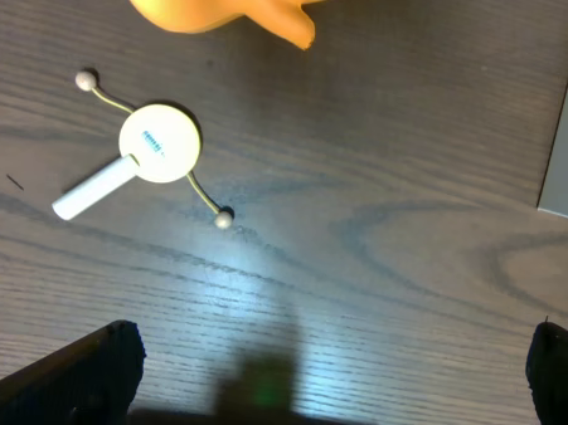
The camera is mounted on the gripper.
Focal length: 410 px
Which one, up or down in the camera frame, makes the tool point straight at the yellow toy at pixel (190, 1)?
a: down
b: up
b
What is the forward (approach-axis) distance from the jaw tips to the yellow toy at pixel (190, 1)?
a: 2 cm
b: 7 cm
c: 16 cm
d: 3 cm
c
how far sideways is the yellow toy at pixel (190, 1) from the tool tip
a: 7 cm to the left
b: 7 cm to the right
a
